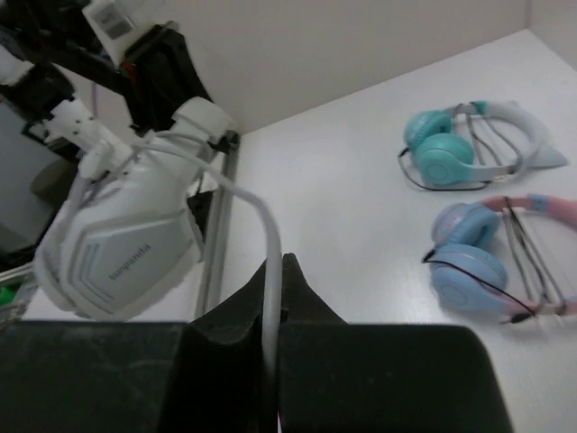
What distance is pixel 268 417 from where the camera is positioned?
7.4 cm

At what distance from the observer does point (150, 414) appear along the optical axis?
0.094ft

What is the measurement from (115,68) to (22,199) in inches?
120.64

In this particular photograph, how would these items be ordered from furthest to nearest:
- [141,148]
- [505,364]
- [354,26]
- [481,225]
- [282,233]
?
[354,26] > [282,233] > [481,225] > [505,364] > [141,148]

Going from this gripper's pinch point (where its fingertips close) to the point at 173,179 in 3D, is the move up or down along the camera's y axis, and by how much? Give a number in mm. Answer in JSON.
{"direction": "up", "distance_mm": 44}

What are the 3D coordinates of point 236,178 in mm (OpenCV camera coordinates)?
(-140, -84, 830)

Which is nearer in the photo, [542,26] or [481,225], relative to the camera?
[481,225]

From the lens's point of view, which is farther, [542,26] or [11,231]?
[11,231]

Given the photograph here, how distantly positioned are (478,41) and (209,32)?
59.0cm

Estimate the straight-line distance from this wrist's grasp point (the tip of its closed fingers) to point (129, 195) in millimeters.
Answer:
148

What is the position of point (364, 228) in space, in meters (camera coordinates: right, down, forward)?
(0.114, 0.025, 0.595)

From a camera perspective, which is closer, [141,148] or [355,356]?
[355,356]

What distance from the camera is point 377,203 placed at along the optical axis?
2.024 feet

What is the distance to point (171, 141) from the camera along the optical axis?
0.867 feet

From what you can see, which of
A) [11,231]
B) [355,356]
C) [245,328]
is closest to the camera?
[355,356]

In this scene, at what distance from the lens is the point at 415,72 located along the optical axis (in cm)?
81.2

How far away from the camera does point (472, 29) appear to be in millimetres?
755

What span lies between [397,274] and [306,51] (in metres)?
0.540

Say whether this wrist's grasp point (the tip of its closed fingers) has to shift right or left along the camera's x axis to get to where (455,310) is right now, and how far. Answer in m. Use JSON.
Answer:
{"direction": "right", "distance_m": 0.212}

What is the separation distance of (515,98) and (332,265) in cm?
45.7

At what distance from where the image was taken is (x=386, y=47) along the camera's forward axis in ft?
2.570

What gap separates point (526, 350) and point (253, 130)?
75.7cm

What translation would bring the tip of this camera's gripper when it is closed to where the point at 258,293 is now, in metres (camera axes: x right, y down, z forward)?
(-0.005, 0.003, -0.053)

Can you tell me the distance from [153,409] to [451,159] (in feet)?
1.865

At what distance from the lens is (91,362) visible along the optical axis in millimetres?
31

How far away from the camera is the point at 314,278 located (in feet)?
1.881

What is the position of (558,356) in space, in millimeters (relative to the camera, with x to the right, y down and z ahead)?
(287, 156, 383)
